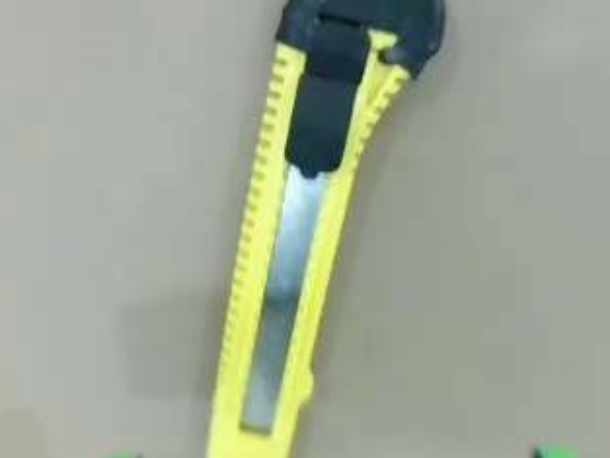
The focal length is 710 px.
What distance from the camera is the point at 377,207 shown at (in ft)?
0.58

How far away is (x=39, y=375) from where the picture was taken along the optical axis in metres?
0.19

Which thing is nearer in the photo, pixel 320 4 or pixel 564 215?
pixel 320 4

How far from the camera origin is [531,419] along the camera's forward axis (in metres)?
0.19

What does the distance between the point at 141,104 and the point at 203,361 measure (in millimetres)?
71

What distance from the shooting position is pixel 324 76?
15.9 cm

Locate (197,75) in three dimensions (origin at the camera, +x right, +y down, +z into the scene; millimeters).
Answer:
(-26, -38, 169)

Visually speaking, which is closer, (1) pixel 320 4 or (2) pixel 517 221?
(1) pixel 320 4

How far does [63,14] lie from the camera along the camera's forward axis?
16.5cm

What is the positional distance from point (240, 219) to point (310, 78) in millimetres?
41

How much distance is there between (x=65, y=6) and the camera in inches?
6.46

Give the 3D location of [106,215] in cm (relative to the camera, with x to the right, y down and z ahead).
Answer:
(-5.2, -0.4, 17.8)

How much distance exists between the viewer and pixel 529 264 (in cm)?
18.0

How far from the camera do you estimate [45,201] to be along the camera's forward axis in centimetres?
17.7

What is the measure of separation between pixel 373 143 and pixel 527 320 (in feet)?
0.21

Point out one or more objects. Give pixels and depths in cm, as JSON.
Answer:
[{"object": "knife", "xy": [310, 219], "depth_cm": 17.1}]

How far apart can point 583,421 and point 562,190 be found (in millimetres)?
71
